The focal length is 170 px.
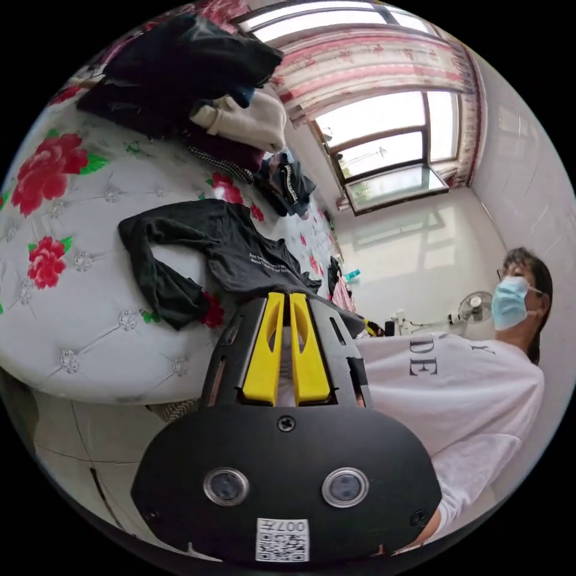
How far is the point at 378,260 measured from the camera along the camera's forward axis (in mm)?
2551

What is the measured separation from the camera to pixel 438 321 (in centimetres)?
185.5

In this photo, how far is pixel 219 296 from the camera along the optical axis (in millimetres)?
448

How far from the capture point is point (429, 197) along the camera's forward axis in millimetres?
2108

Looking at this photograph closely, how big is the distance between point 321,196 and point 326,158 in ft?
2.230

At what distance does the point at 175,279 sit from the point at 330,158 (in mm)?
2769

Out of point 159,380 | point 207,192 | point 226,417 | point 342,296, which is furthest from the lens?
point 342,296

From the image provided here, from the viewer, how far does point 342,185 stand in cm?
249.2

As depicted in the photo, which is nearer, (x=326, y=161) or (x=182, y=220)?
(x=182, y=220)

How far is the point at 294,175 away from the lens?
0.710 metres

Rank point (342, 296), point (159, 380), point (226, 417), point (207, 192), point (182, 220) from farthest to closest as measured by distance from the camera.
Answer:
point (342, 296) → point (207, 192) → point (182, 220) → point (159, 380) → point (226, 417)

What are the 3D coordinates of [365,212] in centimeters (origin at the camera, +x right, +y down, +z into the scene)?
(121.5, -131.1, 241.6)

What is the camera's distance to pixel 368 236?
270.8cm

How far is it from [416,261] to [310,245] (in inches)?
78.25

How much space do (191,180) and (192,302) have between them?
1.330ft

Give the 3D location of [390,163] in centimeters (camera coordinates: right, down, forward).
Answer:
(168.9, -216.9, 203.7)

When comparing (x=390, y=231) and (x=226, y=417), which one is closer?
(x=226, y=417)

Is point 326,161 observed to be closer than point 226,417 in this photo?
No

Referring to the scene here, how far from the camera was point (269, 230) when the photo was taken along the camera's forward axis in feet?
2.682

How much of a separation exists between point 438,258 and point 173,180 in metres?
3.130

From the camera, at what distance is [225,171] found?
58.4 centimetres

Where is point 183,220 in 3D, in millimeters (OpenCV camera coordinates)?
(-278, -187, 363)

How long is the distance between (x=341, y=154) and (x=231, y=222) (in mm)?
2537
